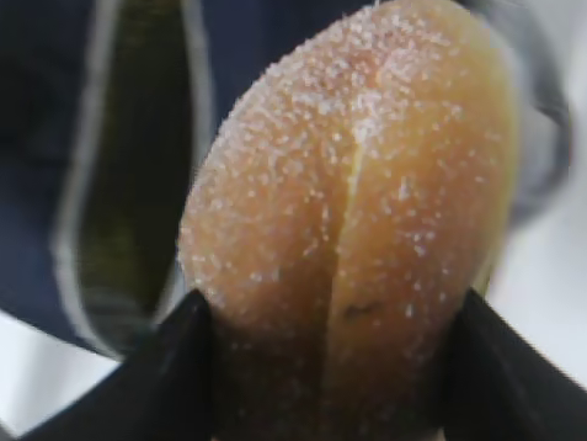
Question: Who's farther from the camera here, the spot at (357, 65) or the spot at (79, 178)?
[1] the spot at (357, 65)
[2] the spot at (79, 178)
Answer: [2]

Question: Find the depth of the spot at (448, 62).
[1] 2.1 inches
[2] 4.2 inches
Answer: [2]

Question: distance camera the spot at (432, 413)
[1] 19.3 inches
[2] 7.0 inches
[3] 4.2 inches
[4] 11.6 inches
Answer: [3]

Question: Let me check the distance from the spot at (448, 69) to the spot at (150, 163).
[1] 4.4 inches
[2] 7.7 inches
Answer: [2]

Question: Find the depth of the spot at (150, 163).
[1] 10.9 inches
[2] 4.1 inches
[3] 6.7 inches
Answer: [1]

